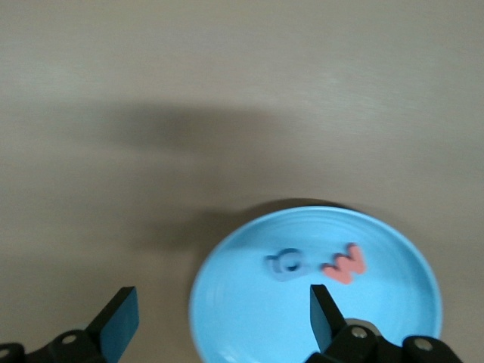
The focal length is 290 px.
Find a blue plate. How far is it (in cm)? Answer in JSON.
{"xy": [249, 318], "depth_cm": 25.8}
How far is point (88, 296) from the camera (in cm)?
27.3
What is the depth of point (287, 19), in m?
0.21
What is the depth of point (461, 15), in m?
0.20
